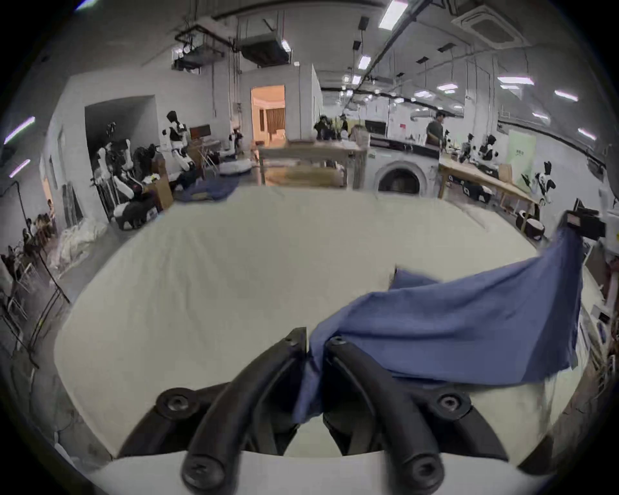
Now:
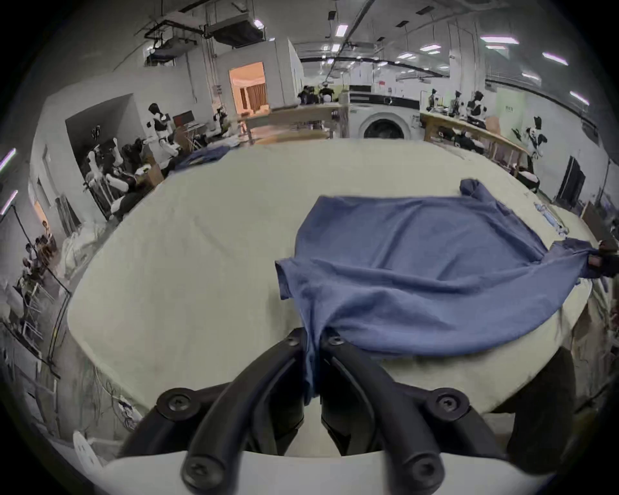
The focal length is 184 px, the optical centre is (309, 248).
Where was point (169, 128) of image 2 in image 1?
[184, 140]
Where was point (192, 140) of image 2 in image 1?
[205, 156]
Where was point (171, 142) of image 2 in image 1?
[184, 155]
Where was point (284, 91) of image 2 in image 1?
[302, 120]
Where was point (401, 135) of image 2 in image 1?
[417, 186]
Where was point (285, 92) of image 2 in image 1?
[303, 121]
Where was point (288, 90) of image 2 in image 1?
[306, 119]
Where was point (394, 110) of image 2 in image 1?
[413, 159]
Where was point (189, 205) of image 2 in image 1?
[182, 267]
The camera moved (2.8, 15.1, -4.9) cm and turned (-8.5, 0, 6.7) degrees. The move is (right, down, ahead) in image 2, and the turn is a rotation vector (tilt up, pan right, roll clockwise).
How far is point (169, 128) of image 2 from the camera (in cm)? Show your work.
Same point in image 1: (184, 140)
Lens distortion: too large to triangulate
Estimated depth ≈ 228.0 cm
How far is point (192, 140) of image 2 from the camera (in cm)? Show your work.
Same point in image 1: (205, 156)
Lens distortion: too large to triangulate
Estimated depth ≈ 317.6 cm
